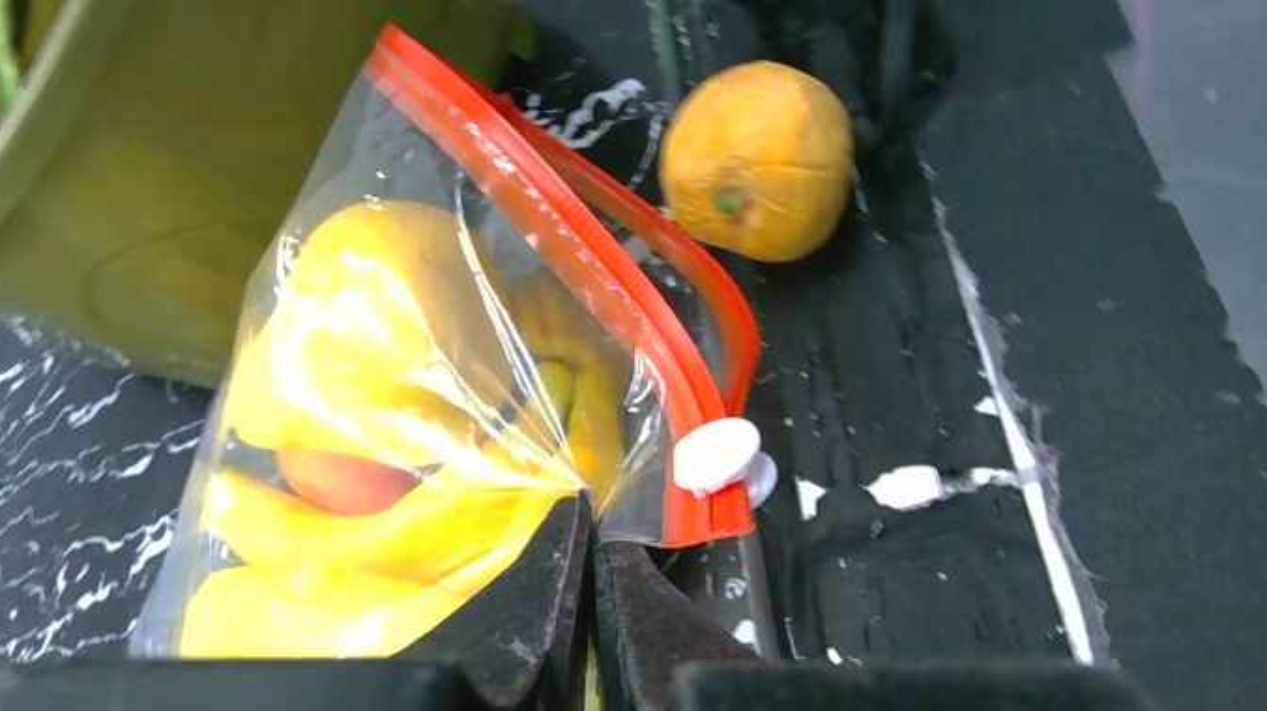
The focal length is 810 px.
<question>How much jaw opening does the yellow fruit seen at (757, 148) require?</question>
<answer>approximately 5.7 cm</answer>
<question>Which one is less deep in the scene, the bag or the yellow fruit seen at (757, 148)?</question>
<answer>the bag</answer>
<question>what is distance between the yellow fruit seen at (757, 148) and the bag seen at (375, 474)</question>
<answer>approximately 14.0 cm</answer>
